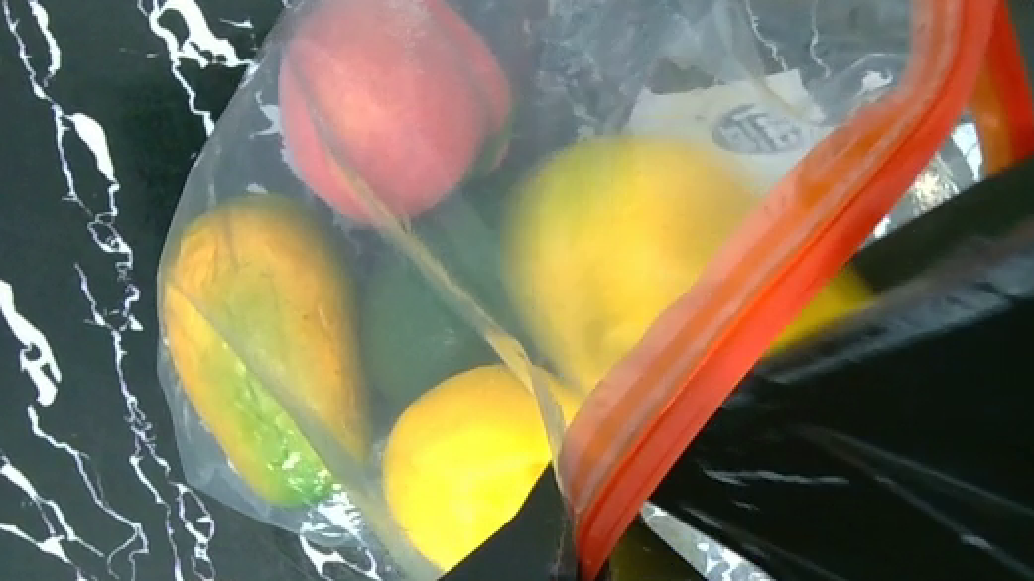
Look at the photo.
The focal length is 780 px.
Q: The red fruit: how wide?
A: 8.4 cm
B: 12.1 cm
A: A
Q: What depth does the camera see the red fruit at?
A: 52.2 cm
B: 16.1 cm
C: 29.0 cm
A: C
